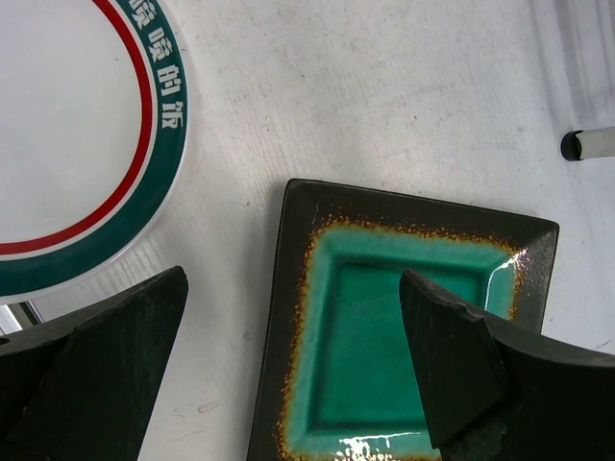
How far across, left or right, is the square green plate at pixel <384, 327> from the jaws?
A: right by 59 millimeters B: left by 59 millimeters

A

What forward distance along the gripper's axis separates the fingertips from the square green plate at pixel <384, 327>?
A: 33 millimeters B: 48 millimeters C: 22 millimeters

A

